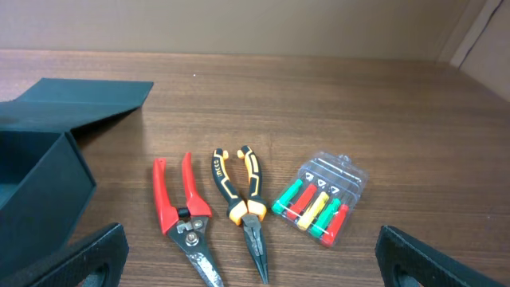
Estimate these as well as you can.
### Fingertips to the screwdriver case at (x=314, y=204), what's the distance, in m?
Something like 0.197 m.

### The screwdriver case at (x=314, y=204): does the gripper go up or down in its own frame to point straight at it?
Shift down.

